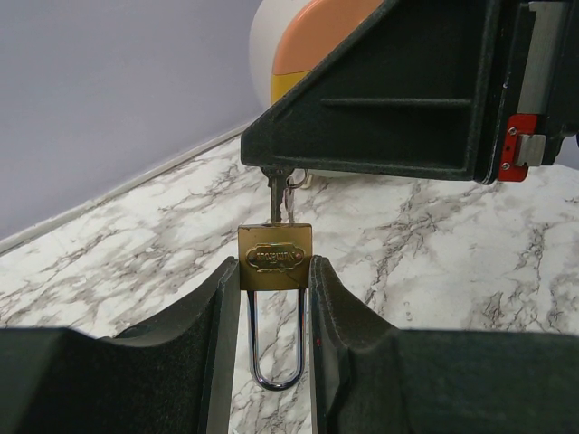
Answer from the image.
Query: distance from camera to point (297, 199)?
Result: 0.511 metres.
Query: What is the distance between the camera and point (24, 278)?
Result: 0.428 metres.
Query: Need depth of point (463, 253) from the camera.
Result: 0.412 metres.
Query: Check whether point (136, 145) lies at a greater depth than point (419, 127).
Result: Yes.
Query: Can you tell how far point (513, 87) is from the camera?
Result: 0.100 metres.
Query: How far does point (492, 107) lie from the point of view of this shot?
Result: 0.106 metres.
